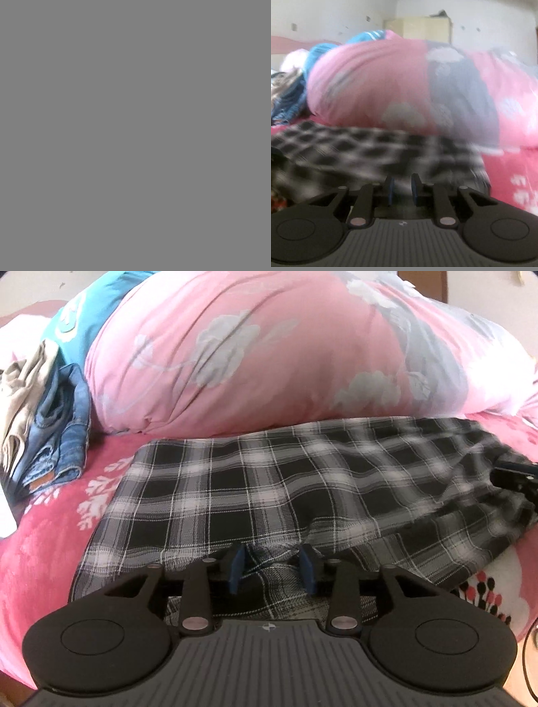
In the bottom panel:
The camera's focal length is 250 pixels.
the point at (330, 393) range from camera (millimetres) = 309
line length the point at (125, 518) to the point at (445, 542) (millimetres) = 254
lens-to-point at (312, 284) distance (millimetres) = 287
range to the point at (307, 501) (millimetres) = 202
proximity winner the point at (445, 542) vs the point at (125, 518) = point at (445, 542)
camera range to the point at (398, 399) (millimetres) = 327
